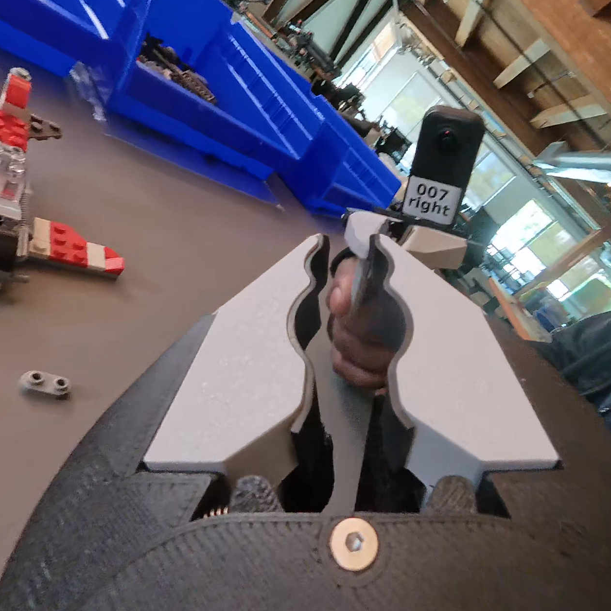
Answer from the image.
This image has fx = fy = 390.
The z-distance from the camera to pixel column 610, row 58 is 357.9 cm.
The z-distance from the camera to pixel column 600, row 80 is 367.7 cm.
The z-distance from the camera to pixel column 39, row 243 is 19.6 cm.
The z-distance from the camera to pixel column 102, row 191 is 26.8 cm.
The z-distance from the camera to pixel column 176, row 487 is 6.6 cm.
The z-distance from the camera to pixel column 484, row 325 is 8.7 cm.
